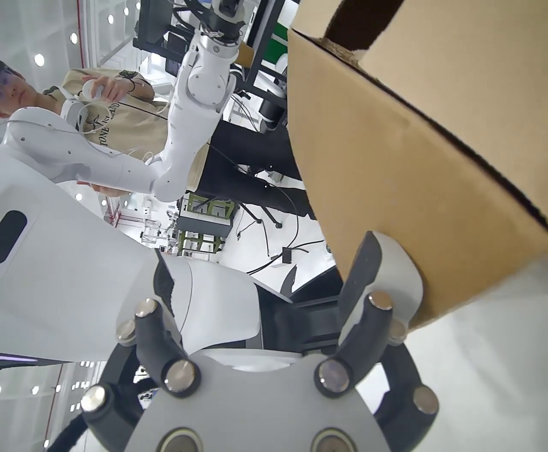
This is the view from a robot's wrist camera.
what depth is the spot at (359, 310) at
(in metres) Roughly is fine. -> Approx. 0.08 m
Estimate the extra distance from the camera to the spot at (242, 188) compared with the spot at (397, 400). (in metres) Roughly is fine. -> Approx. 0.89 m
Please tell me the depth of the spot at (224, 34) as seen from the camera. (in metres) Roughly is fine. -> Approx. 0.32 m
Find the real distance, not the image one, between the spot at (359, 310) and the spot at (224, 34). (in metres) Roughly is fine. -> Approx. 0.44 m
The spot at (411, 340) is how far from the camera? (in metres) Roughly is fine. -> Approx. 0.21 m
